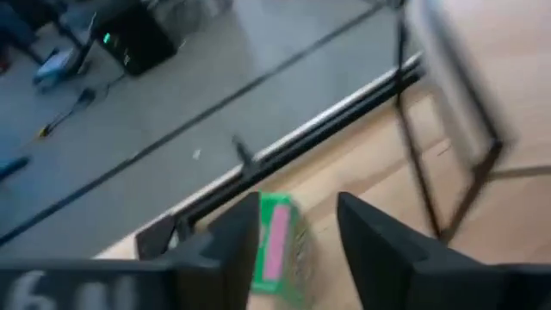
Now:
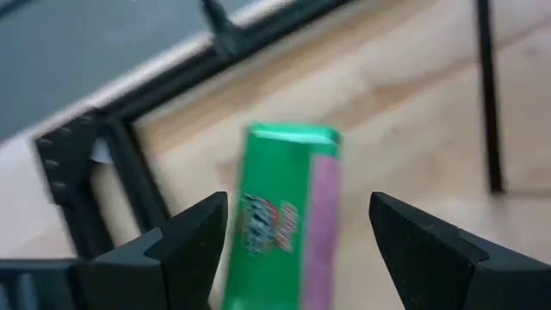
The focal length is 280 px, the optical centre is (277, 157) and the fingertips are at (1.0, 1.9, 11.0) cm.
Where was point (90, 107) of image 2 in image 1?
[170, 214]
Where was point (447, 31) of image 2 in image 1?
[387, 145]
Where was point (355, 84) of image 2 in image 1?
[333, 185]
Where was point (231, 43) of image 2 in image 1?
[254, 169]
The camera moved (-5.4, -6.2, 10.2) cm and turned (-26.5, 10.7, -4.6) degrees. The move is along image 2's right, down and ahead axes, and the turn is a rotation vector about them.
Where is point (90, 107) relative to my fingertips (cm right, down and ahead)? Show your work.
Same point in image 1: (170, 214)
Lens distortion: small
Without the rotation = (170, 214) rotated by (26.5, -10.7, 4.6) degrees = (101, 68)
Shift in y = 68 - 107 = -39 px
Pixels from centre = 68 - 157 = -89 px
Depth = (focal length * move down - pixels from centre * move ahead) / shift = (280 * (-6.2) - (-89) * 10.2) / (-39) = (-1736 - (-907.8)) / (-39) = -828.2 / (-39) = 21.2 cm
Right of the camera: about -14.3 cm
Down from the camera: about -3.9 cm
Offset = (right, down, depth) - fingertips = (-14.3, -3.9, 21.2) - (1.0, 1.9, 11.0) = (-15.3, -5.8, 10.2) cm
Between the fingers? no
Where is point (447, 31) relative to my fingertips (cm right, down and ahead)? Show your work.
Same point in image 1: (387, 145)
Lens distortion: small
Without the rotation = (387, 145) rotated by (26.5, -10.7, 4.6) degrees = (346, 15)
Shift in x = 346 - 447 = -101 px
Pixels from centre = 346 - 277 = 69 px
Depth = (focal length * move right - pixels from centre * move ahead) / shift = (280 * (-5.4) - 69 * 10.2) / (-101) = (-1512 - 703.8) / (-101) = -2215.8 / (-101) = 21.9 cm
Right of the camera: about 13.5 cm
Down from the camera: about -10.0 cm
Offset = (right, down, depth) - fingertips = (13.5, -10.0, 21.9) - (1.0, 1.9, 11.0) = (12.5, -11.9, 10.9) cm
Between the fingers? no
